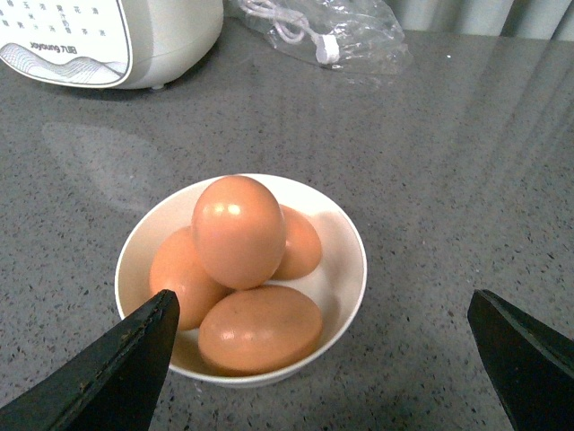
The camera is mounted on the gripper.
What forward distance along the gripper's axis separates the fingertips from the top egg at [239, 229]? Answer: approximately 45mm
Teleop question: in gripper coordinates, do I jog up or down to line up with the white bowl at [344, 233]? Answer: down
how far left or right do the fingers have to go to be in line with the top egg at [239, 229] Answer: left: 27mm
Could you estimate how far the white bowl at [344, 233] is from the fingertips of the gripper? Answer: approximately 88mm
